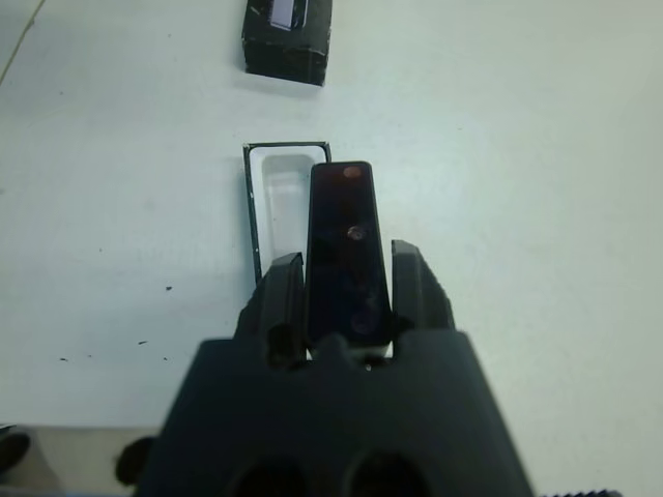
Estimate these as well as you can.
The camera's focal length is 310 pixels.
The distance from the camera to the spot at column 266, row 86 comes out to 20.9 centimetres.
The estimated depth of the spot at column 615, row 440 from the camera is 19.2 centimetres.
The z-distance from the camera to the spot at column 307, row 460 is 4.5 centimetres.
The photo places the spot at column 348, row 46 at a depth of 23.0 centimetres.
